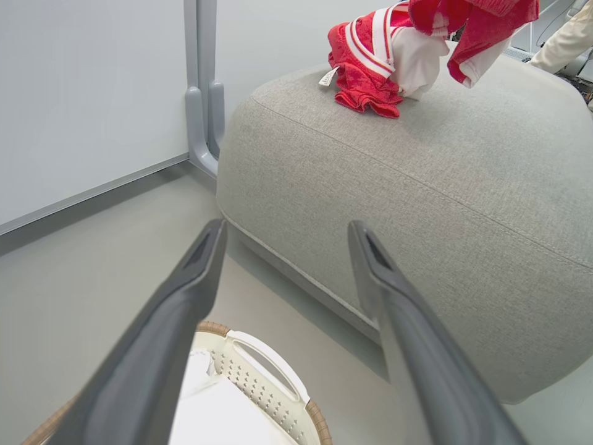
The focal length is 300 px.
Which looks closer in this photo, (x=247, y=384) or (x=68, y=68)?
(x=247, y=384)

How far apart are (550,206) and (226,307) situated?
0.475 m

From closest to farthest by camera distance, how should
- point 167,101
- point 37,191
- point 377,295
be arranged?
point 377,295 → point 37,191 → point 167,101

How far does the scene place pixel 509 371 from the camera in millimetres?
353

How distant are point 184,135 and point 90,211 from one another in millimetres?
269

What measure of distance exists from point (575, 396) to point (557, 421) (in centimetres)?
7.8

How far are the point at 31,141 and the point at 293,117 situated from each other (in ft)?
1.392

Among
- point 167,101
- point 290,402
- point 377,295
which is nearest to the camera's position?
point 377,295

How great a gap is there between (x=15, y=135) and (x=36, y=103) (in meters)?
0.060

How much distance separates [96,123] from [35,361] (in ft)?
1.305

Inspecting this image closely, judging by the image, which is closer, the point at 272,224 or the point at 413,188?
the point at 413,188

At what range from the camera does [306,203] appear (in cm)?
40.5

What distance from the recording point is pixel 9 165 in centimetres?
43.3

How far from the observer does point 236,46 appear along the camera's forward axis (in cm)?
67.7

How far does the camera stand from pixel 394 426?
0.453 metres

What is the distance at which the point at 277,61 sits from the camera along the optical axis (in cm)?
81.2

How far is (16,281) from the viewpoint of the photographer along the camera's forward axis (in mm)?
479

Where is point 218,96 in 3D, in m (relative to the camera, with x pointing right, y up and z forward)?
(-0.187, 0.302, 0.698)

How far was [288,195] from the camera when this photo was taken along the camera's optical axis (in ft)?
1.367

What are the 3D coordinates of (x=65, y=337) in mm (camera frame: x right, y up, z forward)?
(-356, -179, 436)

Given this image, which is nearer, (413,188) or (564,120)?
(413,188)

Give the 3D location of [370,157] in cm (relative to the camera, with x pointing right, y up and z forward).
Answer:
(8.9, 7.8, 36.3)

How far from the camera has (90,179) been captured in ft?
1.828
